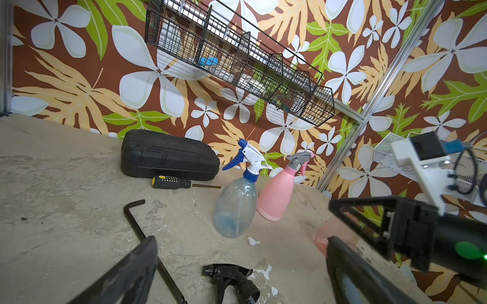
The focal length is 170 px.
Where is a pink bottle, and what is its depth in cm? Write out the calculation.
Pixel: (274, 197)
Opposite edges: (264, 217), (299, 152)
Size in pixels = sqrt((299 - 264)^2 + (217 - 152)^2) = 74 px
Real size ≈ 19.6 cm
Depth = focal length * real size / size in pixels = 170 * 19.6 / 74 = 45.0 cm
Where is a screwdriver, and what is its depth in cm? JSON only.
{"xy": [163, 182], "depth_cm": 39.5}
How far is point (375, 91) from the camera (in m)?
0.792
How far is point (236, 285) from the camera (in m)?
0.284
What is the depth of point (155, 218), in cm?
33.2
